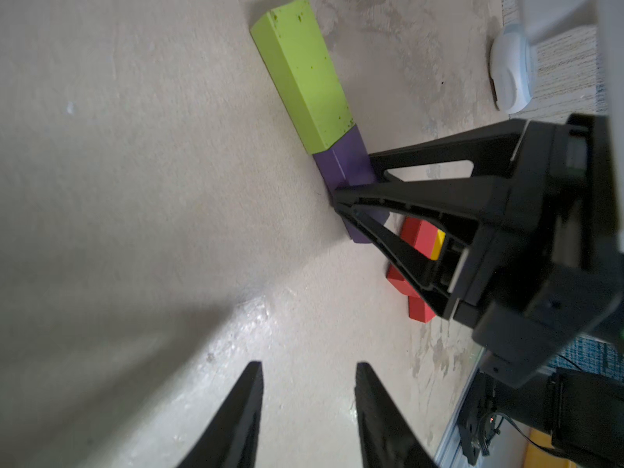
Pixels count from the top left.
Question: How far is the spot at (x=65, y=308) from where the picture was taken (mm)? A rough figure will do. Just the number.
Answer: 79

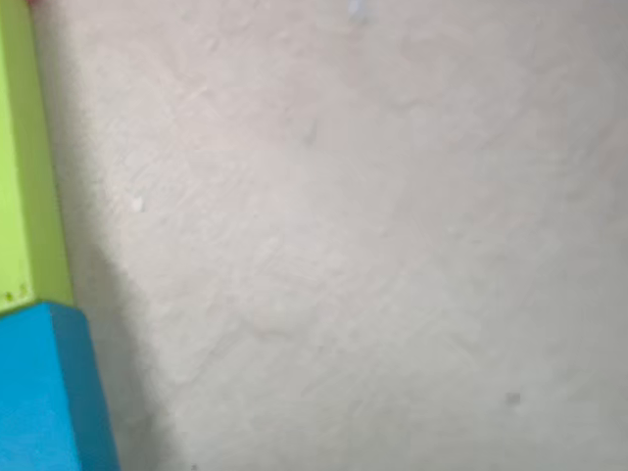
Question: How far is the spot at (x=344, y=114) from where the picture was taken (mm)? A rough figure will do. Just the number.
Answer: 111

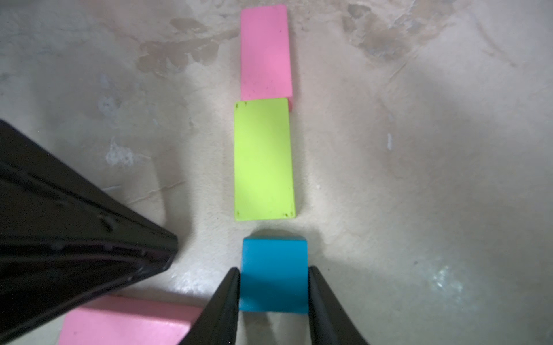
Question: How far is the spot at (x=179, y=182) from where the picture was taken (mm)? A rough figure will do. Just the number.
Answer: 115

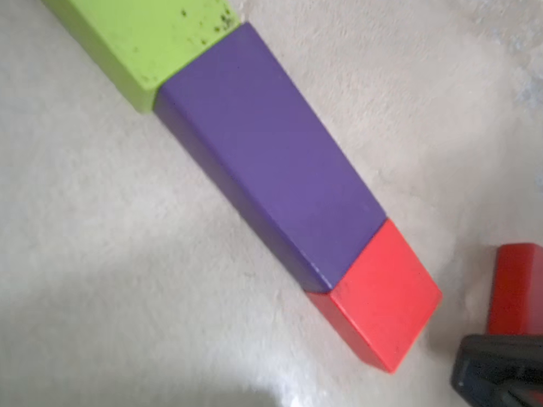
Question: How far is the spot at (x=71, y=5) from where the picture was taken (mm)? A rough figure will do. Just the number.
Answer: 83

